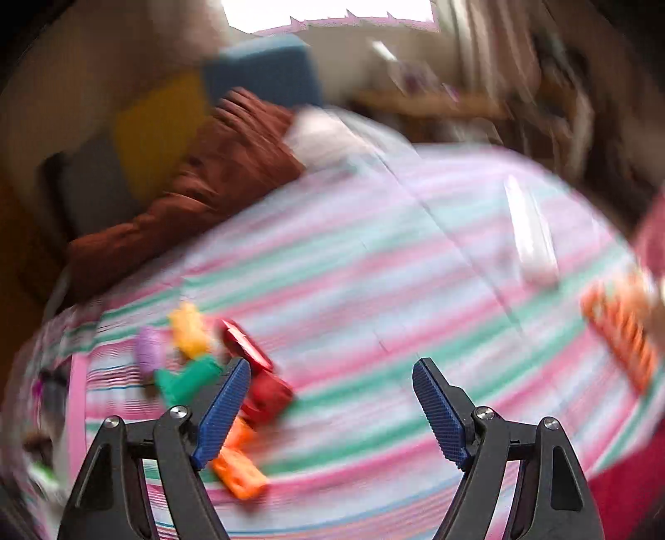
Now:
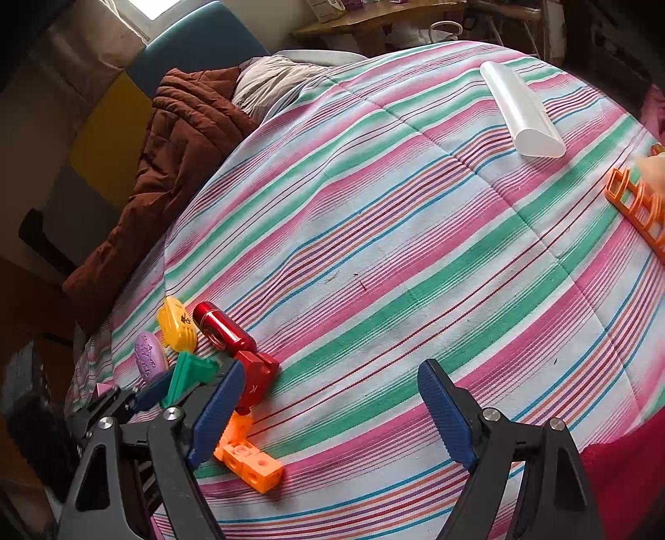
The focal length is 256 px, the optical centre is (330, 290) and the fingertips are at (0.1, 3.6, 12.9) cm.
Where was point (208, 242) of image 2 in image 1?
[239, 268]
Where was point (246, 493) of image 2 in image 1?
[225, 502]
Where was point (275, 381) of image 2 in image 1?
[289, 406]
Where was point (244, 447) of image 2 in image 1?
[236, 453]
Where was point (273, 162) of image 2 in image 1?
[317, 218]
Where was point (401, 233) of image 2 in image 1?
[418, 309]
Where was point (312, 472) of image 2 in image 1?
[305, 491]
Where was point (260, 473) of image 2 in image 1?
[247, 481]
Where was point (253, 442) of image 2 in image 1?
[249, 456]
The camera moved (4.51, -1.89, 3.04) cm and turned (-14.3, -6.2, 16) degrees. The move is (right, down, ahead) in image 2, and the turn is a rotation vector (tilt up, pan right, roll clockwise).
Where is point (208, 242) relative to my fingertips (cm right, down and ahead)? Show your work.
Match in image 1: (239, 268)
Lens distortion: too large to triangulate
Depth ≈ 26.1 cm
Right of the camera ≈ -13.7 cm
Down from the camera ≈ -5.3 cm
Offset = (right, down, depth) - fingertips = (-13.7, -5.3, 26.1) - (0.1, 3.6, 12.9) = (-13.8, -8.9, 13.2) cm
Is that point where the fingertips would close? no
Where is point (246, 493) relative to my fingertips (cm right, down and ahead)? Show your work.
Match in image 1: (225, 502)
Lens distortion: too large to triangulate
Depth ≈ 14.3 cm
Right of the camera ≈ -6.5 cm
Down from the camera ≈ 15.8 cm
Offset = (right, down, depth) - fingertips = (-6.5, 15.8, 14.3) - (0.1, 3.6, 12.9) = (-6.6, 12.2, 1.4) cm
Is that point where the fingertips would close? no
